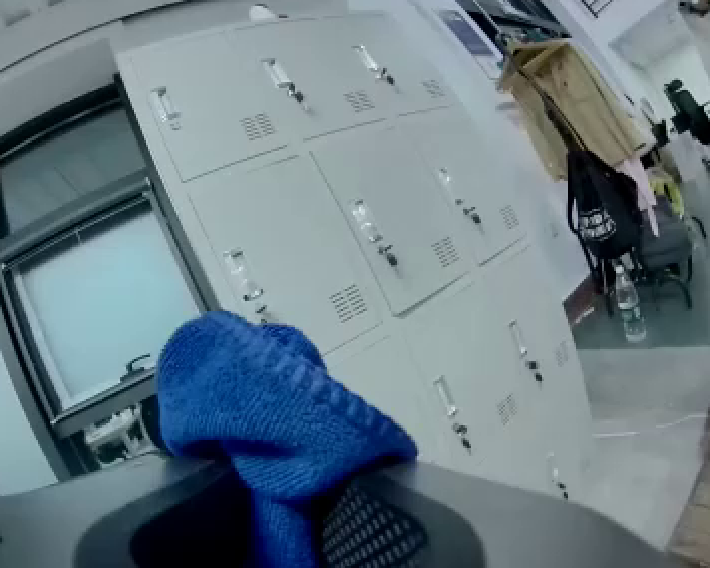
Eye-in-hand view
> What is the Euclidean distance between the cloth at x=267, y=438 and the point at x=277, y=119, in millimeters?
740
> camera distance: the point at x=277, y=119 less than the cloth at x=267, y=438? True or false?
False.
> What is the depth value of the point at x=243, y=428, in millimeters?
70
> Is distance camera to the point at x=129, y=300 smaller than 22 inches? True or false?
False.
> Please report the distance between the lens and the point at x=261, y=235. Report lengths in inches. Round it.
23
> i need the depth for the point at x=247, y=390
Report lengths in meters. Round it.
0.07
